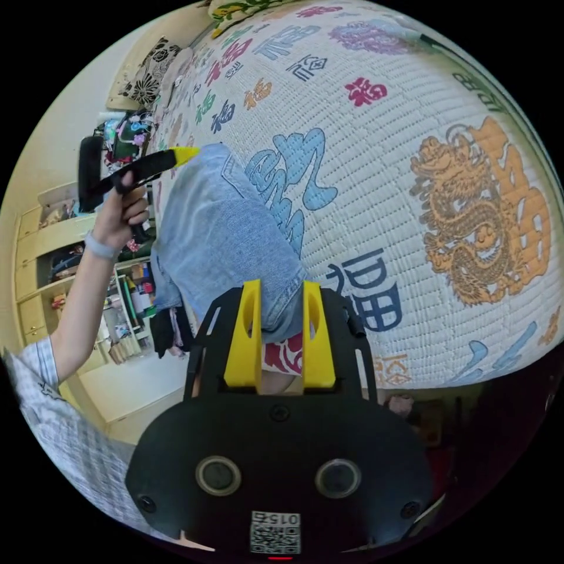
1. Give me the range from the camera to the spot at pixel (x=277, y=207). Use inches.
about 8 inches
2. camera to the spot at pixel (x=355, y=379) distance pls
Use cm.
about 6 centimetres
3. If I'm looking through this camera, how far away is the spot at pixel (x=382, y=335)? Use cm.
about 16 centimetres
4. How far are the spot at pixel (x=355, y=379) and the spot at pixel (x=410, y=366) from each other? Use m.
about 0.14 metres
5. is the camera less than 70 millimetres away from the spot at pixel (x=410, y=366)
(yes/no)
no
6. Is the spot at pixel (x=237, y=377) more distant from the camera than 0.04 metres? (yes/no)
yes
